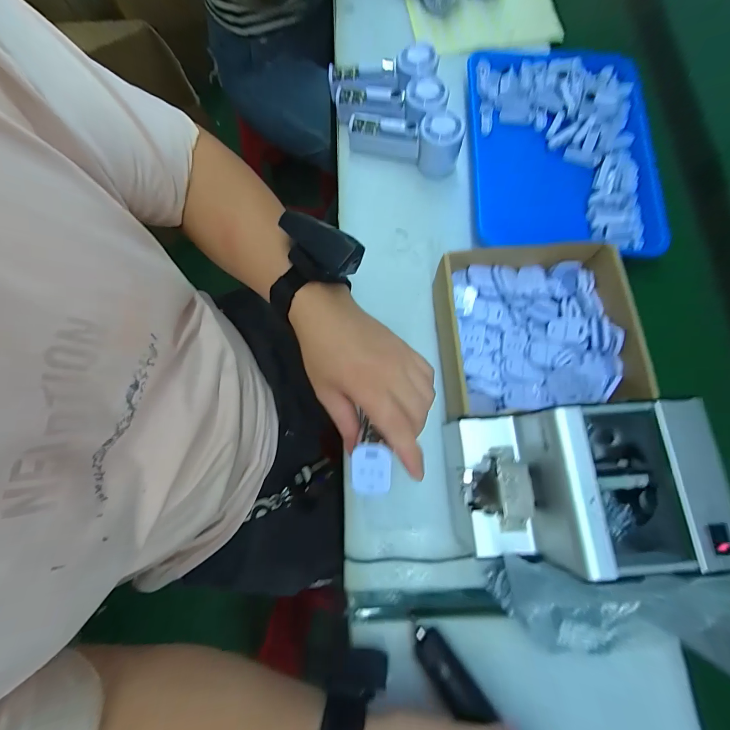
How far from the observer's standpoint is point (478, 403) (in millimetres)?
373

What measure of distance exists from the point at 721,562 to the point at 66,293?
0.461 metres

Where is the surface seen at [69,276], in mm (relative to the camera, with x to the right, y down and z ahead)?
(-169, -51, 190)

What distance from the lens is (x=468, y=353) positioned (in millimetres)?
392

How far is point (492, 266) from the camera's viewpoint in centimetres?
40.0

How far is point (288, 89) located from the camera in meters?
0.751

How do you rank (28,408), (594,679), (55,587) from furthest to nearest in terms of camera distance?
(594,679) > (55,587) > (28,408)

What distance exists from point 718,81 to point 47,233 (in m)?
1.723

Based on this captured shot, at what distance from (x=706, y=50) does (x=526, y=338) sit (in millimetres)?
1348

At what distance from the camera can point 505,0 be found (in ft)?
1.839

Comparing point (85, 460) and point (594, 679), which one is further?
point (594, 679)

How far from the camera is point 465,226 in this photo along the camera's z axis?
1.724 ft

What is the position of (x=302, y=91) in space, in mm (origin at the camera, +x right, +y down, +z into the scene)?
(-144, -634, 769)

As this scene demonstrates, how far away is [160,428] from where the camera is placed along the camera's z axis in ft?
0.900

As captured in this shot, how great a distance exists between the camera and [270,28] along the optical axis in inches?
26.63

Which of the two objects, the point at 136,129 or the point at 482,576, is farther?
the point at 482,576

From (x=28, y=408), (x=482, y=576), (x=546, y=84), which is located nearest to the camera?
(x=28, y=408)

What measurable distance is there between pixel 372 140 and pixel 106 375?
43.4cm

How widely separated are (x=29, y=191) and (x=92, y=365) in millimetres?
98

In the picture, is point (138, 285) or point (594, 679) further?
point (594, 679)

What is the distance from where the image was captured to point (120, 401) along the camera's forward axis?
0.769 feet

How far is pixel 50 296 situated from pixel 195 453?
0.542 ft

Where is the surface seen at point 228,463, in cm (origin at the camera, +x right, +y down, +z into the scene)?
(-14.0, 10.0, 34.0)
